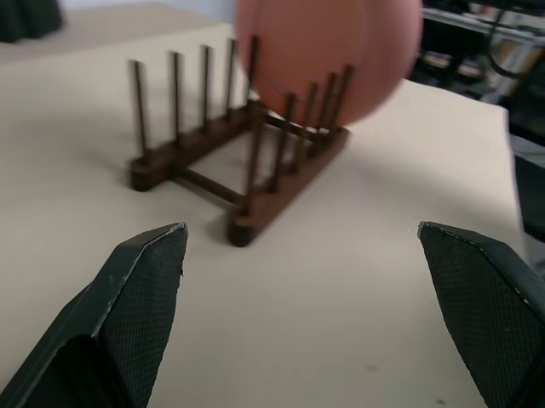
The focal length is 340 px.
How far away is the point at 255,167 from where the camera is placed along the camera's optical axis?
8.17 inches

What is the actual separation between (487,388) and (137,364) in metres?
0.07

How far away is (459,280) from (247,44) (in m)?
0.32

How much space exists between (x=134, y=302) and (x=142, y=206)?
191mm

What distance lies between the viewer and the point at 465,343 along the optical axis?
78 mm

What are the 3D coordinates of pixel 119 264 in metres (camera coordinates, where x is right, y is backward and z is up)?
(-0.031, -0.068, -0.012)

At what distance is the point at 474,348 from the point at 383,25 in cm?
26.7

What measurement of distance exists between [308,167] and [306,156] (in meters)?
0.02

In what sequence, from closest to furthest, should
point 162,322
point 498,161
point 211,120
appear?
point 162,322 → point 211,120 → point 498,161

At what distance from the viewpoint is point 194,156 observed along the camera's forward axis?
0.30 m

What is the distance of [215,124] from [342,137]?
132 millimetres

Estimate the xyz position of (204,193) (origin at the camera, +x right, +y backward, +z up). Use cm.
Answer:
(-5.3, -27.1, 0.9)

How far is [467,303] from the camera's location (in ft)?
0.25

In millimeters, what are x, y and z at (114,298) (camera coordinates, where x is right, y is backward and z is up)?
(-28, -61, -17)

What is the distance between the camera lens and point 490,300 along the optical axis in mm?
69

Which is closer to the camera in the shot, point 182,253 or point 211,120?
point 182,253

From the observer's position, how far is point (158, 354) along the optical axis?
77 mm

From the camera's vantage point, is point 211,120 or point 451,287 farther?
point 211,120

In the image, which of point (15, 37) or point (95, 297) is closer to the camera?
point (95, 297)

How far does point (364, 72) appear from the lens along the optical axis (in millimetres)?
292

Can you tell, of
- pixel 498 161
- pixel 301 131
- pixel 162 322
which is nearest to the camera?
pixel 162 322

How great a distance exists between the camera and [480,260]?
0.238 ft

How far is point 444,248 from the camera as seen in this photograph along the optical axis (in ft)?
0.29
